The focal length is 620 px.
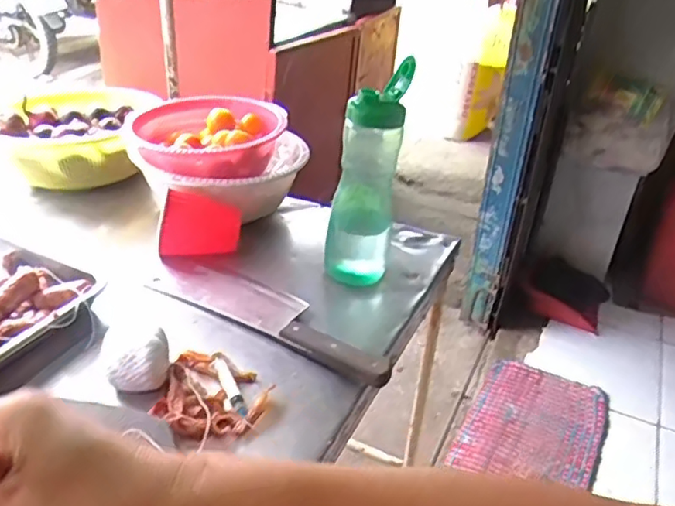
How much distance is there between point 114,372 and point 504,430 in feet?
3.71

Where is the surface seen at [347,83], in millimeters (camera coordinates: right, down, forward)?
(38, -611, 2213)

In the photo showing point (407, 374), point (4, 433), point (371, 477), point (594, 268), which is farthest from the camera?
point (594, 268)

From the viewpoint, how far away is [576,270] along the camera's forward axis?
2.11 m

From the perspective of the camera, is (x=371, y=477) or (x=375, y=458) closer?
(x=371, y=477)

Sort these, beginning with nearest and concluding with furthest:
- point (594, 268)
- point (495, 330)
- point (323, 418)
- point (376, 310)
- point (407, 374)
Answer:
point (323, 418), point (376, 310), point (407, 374), point (495, 330), point (594, 268)

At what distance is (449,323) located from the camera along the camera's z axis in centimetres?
201.8

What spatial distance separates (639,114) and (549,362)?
735 millimetres

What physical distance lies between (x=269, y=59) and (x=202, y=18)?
0.731ft

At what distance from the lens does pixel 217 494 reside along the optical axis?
28.0cm

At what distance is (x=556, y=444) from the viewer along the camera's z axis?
1.49 metres

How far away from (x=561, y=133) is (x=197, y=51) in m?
1.07

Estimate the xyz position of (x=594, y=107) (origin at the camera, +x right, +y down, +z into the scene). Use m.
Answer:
(0.694, -0.393, 1.665)

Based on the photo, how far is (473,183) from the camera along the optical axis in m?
2.53

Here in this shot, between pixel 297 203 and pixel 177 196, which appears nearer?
pixel 177 196

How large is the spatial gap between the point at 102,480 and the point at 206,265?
2.015 ft

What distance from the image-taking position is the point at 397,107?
2.404ft

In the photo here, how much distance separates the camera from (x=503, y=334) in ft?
6.29

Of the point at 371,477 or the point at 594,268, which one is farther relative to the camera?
the point at 594,268

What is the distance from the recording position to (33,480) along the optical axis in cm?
26.3

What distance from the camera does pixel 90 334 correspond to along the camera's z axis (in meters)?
0.70

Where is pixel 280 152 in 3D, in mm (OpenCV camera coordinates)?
(-97, -172, 1046)

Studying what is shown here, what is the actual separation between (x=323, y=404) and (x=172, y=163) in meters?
0.43
